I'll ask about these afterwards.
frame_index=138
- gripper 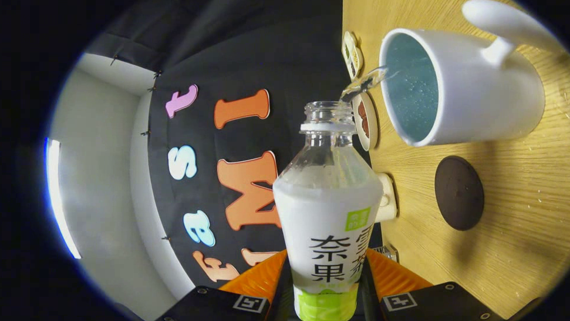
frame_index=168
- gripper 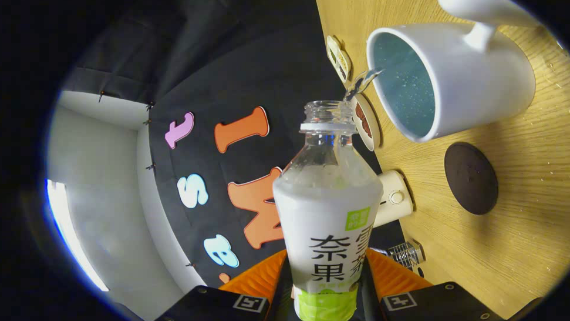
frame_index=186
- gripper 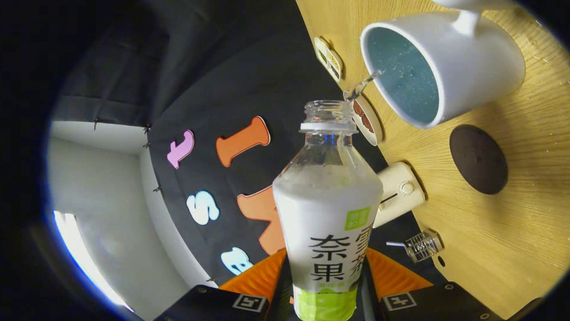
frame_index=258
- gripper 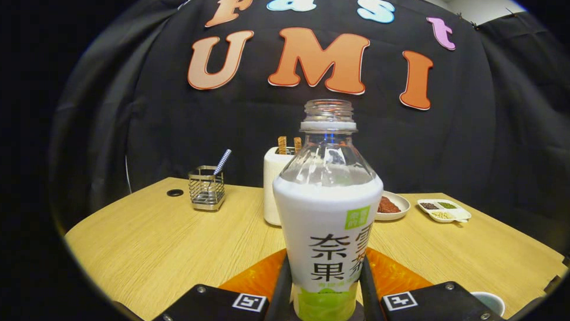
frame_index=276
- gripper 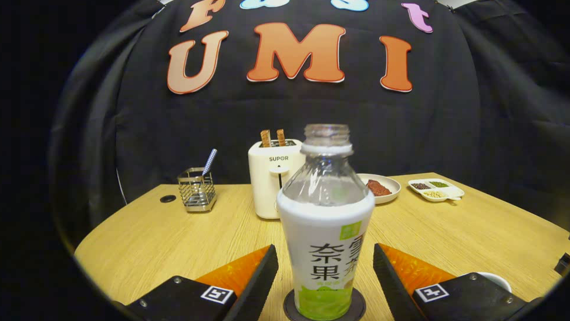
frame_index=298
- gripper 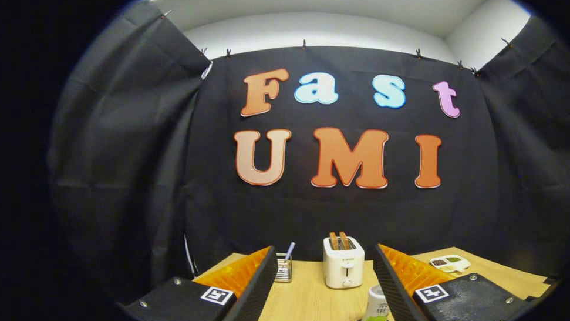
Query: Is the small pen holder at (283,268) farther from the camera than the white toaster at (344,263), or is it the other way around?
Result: small pen holder
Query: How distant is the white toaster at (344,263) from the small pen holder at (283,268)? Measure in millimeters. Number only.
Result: 203
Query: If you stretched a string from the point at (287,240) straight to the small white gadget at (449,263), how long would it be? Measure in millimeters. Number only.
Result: 715
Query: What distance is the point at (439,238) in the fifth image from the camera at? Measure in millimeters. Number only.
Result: 228
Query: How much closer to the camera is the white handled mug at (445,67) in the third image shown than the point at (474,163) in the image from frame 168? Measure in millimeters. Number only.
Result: 78
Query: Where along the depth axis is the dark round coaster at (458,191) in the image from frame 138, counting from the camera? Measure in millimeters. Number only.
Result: 144
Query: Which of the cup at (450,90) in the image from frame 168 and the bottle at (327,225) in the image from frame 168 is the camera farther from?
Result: bottle
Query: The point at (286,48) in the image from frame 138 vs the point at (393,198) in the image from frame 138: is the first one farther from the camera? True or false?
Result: True
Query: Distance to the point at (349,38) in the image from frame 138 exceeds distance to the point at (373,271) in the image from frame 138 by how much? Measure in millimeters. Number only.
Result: 368
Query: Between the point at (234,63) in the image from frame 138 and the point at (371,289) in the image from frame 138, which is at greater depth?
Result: point at (234,63) in the image from frame 138
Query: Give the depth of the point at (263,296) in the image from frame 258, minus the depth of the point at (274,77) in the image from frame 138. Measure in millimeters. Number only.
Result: -721
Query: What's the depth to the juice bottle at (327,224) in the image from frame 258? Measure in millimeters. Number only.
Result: 80
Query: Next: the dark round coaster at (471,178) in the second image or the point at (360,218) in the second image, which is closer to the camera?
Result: point at (360,218) in the second image
